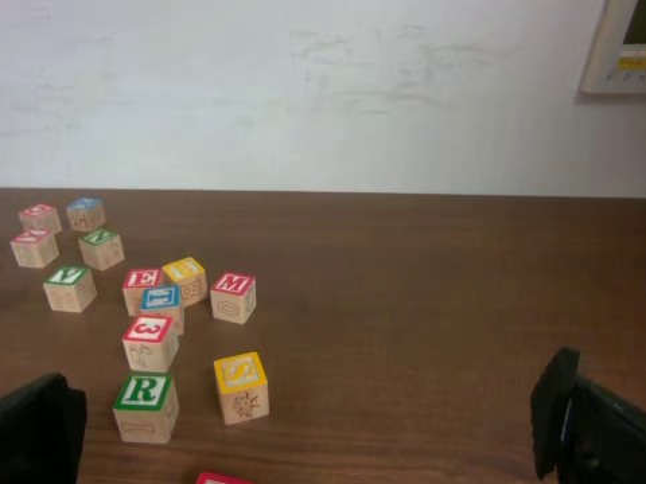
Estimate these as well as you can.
closer to camera (pixel 416,308 vs pixel 395,96): Pixel 416,308.
closer to camera (pixel 171,79 vs pixel 439,262): Pixel 439,262.
pixel 248,116 distance from lens: 57 centimetres.
pixel 626,254 depth estimate: 50 centimetres.
pixel 333,49 depth from viewpoint: 53 centimetres.
Euclidean pixel 333,49–pixel 248,116: 14 centimetres.
dist pixel 395,96 to pixel 439,262: 23 centimetres.
